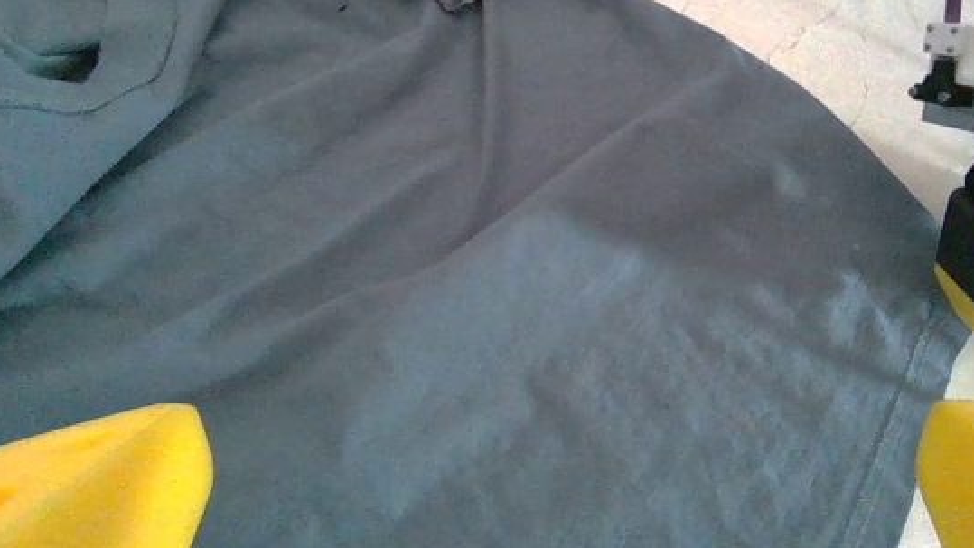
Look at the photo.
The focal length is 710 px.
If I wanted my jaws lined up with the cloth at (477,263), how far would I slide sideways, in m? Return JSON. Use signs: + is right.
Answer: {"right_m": -0.037}
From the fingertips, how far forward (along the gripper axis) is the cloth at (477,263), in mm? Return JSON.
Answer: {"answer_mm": 212}
